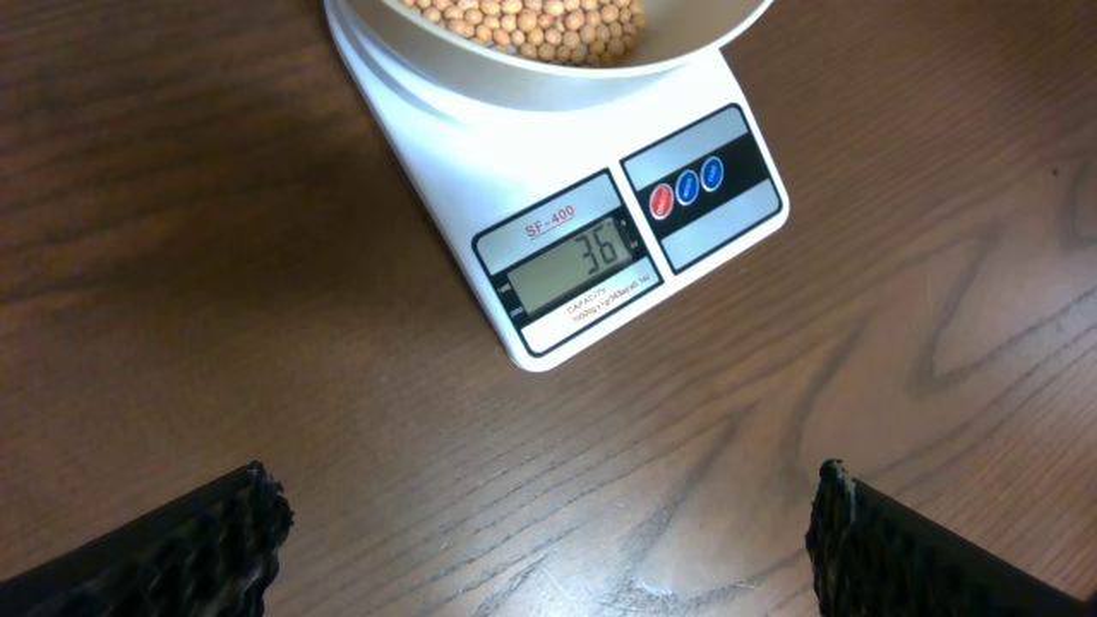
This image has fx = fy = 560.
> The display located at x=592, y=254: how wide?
approximately 0.7in
